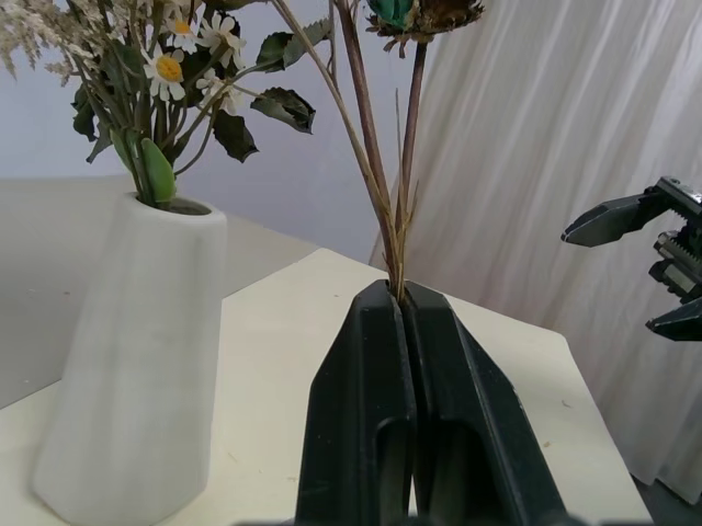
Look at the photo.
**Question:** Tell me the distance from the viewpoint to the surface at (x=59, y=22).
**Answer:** 15.3 cm

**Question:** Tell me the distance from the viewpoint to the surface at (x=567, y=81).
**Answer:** 125.2 cm

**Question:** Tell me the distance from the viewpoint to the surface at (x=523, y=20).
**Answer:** 126.1 cm

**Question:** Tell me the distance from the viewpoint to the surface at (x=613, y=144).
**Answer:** 124.0 cm

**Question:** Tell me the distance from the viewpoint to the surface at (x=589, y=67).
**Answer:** 122.2 cm

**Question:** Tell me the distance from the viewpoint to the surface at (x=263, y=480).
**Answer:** 24.3 cm

